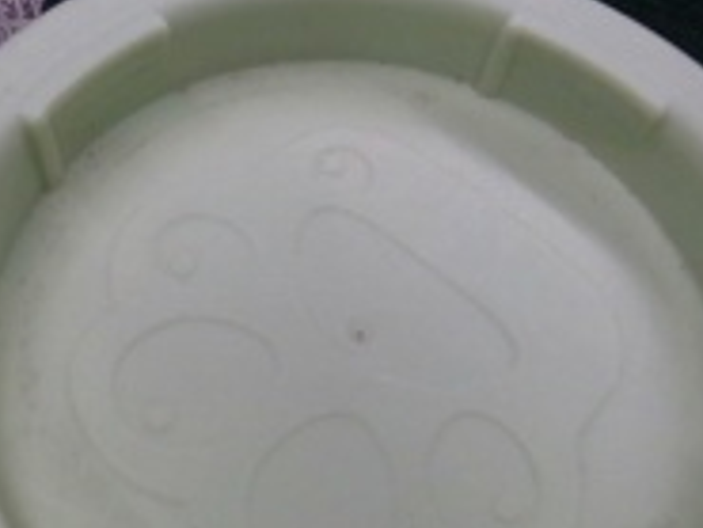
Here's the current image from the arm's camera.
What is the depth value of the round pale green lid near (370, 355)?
7.0 cm

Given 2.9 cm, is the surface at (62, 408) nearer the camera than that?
no

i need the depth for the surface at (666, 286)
7.7 cm

